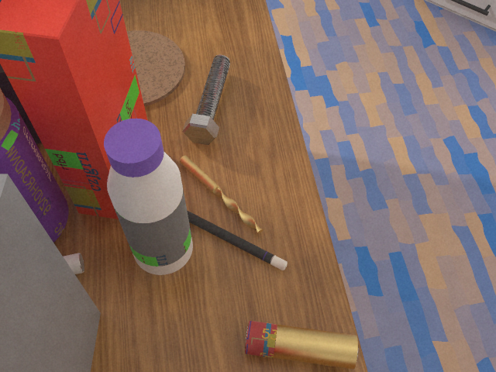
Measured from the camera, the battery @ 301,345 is 33.2 cm away.
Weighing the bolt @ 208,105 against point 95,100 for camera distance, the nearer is point 95,100.
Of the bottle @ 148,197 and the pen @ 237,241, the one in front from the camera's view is the bottle.
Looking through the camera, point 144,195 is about 29.6 cm away.
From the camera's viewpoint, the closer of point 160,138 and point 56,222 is point 160,138.
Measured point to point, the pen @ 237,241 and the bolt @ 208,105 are 12.3 cm apart.
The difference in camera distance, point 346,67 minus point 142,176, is 106.9 cm.
